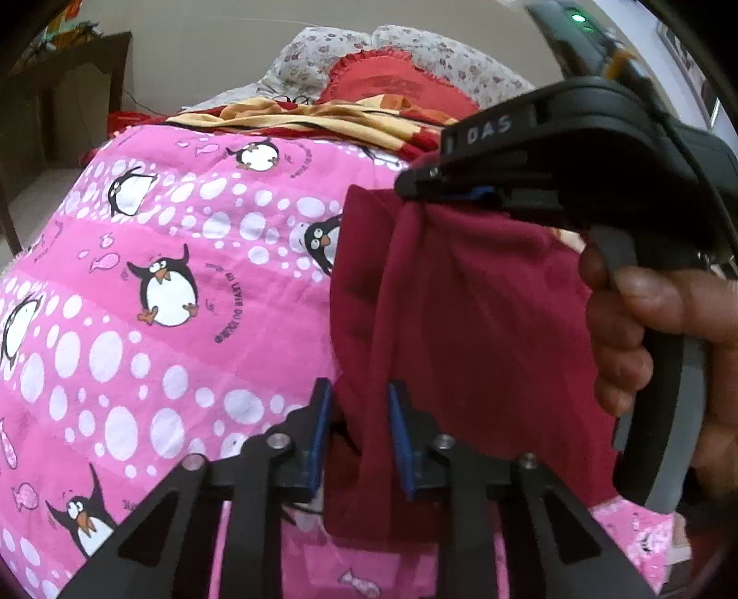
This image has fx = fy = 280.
[INFO] the spot at pixel (317, 353) depth from viewpoint: 153 millimetres
[INFO] depth at the maroon garment at (461, 323): 157 millimetres
[INFO] 3D distance between the maroon garment at (461, 323) and the spot at pixel (313, 198): 129 millimetres
[INFO] depth reading for the spot at pixel (326, 505): 112 millimetres
[INFO] larger camera distance the spot at pixel (313, 198) or the spot at pixel (426, 536): The spot at pixel (313, 198)
[INFO] the spot at pixel (276, 132) distance to camera: 212 millimetres
[INFO] the spot at pixel (401, 163) depth estimate: 237 millimetres
[INFO] point-to-point distance the spot at pixel (276, 132)–the spot at pixel (401, 163): 121 millimetres
